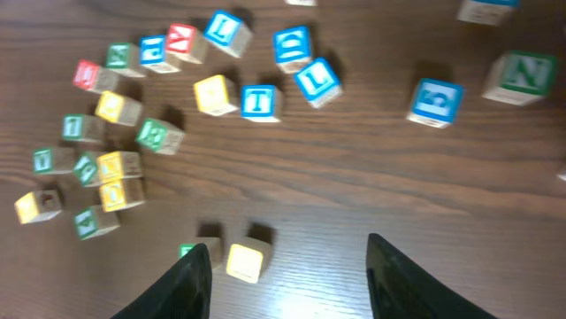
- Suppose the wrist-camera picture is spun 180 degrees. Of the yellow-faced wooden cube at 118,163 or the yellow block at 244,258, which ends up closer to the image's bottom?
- the yellow-faced wooden cube
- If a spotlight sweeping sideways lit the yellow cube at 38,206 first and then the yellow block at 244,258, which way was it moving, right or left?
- right
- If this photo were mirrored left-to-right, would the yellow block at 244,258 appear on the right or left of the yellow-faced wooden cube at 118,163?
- left
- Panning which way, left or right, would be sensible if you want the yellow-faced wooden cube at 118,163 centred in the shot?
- left
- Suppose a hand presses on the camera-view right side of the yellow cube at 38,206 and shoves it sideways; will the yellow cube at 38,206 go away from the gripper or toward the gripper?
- away from the gripper
